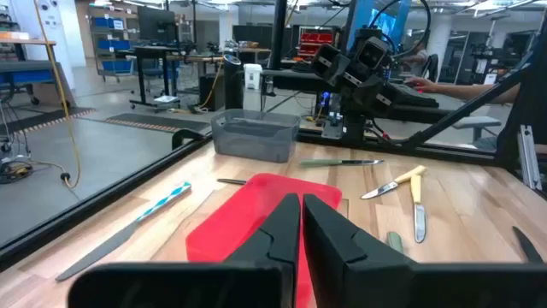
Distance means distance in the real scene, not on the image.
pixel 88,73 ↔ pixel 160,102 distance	2.20 meters.
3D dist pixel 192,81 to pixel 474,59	5.16 meters.
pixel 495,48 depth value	4.63 meters.
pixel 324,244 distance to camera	0.07 meters.
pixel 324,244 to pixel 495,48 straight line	6.14 meters.
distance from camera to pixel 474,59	4.81 meters.
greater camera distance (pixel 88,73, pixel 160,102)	Pixel 88,73.
